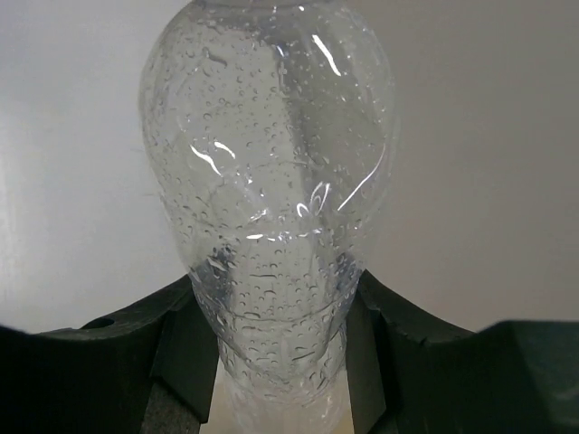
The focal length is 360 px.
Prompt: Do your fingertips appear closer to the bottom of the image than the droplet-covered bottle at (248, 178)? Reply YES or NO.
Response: YES

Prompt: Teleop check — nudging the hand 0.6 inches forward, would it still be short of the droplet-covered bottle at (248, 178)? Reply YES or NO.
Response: YES

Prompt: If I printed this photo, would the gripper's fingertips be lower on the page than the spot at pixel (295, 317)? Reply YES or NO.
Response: NO

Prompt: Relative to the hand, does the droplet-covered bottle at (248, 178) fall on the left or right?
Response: left

